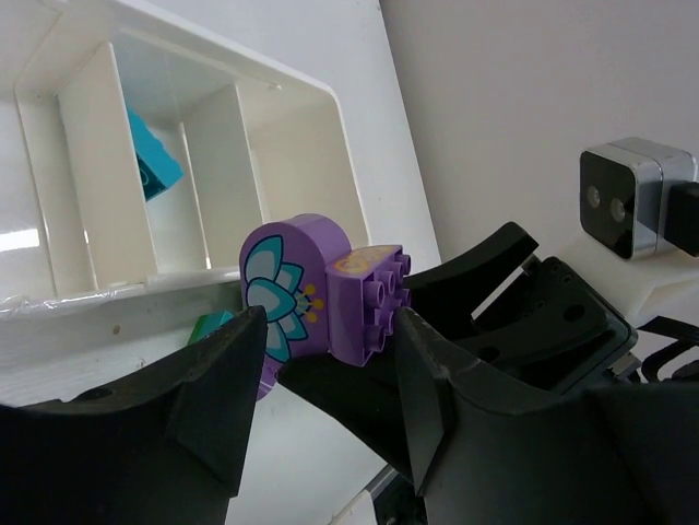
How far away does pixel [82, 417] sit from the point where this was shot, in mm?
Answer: 46 millimeters.
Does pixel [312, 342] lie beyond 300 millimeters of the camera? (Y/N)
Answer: N.
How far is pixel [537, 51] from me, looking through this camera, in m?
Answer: 0.659 meters.
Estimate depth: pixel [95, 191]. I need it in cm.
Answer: 23.8 centimeters.
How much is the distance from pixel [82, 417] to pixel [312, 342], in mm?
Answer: 122 millimeters.
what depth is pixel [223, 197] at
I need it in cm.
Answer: 30.4 centimeters.
